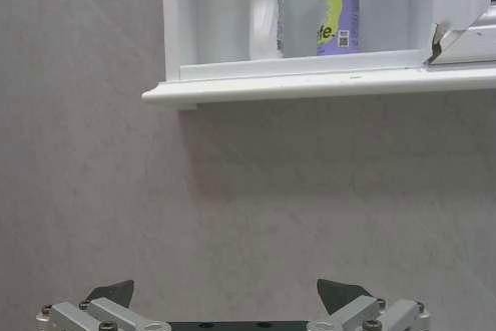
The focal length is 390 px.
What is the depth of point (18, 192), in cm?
63.3
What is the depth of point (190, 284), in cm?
58.4
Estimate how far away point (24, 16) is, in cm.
58.9
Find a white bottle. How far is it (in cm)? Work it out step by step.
Pixel: (264, 7)
Edges: (250, 5), (282, 5)
Apparent span = 282 − 250 = 32 px
Real span ≈ 3.7 cm
Distance = focal length × real span ÷ apparent span = 390 × 3.7 ÷ 32 = 45.1 cm
